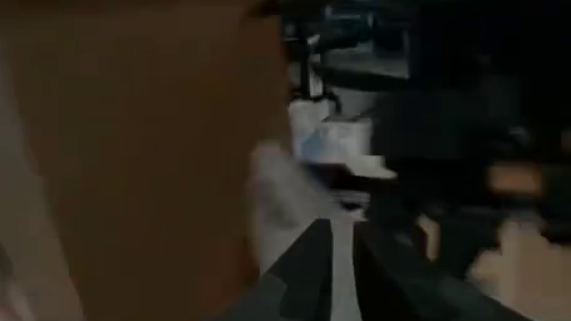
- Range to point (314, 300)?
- 6.2 centimeters.
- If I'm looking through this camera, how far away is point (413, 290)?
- 6.5 centimeters.
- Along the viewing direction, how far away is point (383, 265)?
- 7.6 centimeters.
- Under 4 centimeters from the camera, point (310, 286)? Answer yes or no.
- No.
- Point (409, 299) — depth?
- 6.3 centimeters.
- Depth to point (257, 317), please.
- 5.7 centimeters.
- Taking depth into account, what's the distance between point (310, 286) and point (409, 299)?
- 1.6 centimeters.
